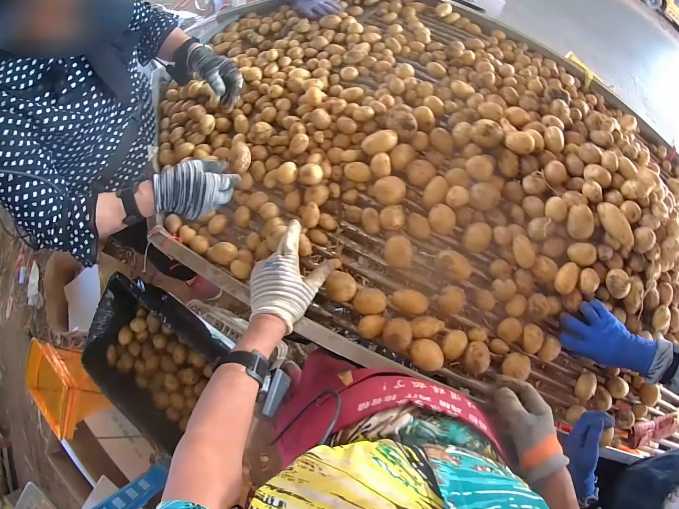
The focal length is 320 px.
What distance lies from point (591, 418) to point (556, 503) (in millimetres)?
185

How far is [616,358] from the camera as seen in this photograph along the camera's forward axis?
0.373m

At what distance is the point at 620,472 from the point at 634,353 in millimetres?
275

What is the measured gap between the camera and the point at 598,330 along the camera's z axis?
394mm

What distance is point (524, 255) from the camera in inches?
19.20

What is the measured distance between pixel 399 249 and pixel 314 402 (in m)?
0.280

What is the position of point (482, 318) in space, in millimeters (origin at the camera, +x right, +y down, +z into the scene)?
(248, 110, 514)

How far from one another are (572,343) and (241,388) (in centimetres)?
52.4

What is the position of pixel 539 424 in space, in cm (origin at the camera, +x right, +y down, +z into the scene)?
(23.9, 21.0, 30.0)

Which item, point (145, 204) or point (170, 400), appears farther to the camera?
point (170, 400)

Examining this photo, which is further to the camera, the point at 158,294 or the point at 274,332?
the point at 158,294

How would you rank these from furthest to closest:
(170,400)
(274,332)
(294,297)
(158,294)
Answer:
(158,294)
(170,400)
(294,297)
(274,332)

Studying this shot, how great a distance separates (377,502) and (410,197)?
50.8 centimetres

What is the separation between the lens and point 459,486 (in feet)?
0.646

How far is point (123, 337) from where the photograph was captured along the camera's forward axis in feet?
2.197

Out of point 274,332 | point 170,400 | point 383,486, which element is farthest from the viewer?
point 170,400

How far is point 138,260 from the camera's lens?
128.8cm

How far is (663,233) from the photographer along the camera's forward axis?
41.3 centimetres

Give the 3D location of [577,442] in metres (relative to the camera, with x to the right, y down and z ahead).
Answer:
(0.376, 0.308, 0.349)

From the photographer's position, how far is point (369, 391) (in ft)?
1.215

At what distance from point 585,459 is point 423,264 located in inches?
17.74

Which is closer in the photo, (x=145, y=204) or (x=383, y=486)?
(x=383, y=486)

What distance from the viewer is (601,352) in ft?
1.288
